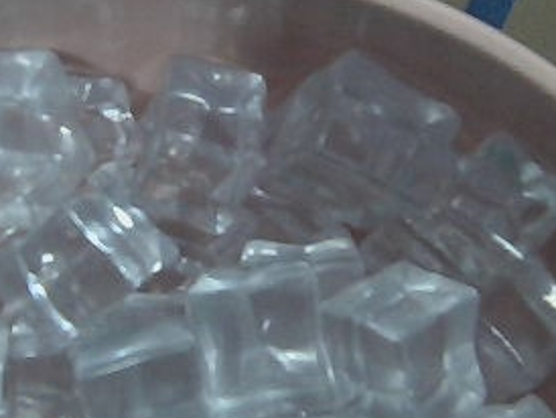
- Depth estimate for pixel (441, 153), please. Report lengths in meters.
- about 0.160 m
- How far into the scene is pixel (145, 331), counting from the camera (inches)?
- about 6.6 in
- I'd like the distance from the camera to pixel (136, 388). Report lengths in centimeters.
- about 16.6 cm
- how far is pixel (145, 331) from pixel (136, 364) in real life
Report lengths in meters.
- about 0.006 m
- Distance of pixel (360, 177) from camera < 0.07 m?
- nope
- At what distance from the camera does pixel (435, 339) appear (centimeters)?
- about 16.7 cm
